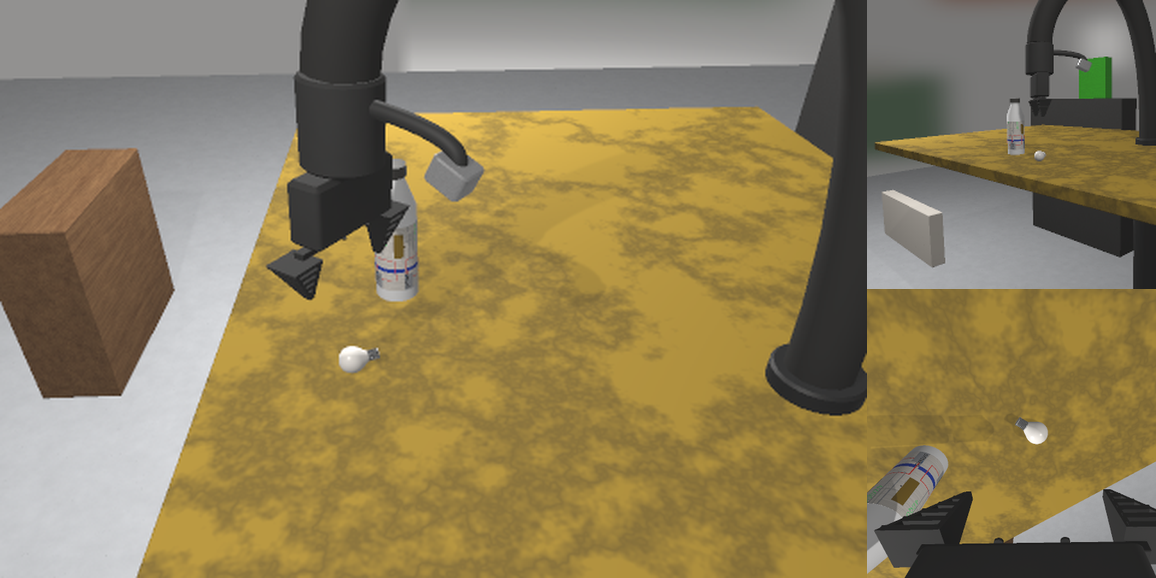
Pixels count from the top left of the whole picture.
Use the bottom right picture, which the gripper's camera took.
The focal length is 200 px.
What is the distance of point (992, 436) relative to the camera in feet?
0.880

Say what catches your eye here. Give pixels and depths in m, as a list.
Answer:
- bottle [874, 510]: 0.194 m
- bulb [1033, 430]: 0.231 m

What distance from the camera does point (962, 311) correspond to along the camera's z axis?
20.6 centimetres

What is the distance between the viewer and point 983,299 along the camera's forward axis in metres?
0.199

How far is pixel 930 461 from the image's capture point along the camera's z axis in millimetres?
265

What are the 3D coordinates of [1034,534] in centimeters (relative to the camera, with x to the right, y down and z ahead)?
(20.8, 85.9, 171.6)

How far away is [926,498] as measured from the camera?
0.245m

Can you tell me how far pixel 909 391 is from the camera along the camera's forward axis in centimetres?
25.3

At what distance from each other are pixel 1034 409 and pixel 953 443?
0.386 feet

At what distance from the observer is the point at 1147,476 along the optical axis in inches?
52.41

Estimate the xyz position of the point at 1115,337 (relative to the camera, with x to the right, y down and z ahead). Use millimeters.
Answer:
(111, -104, 195)

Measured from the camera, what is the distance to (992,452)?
0.280 meters
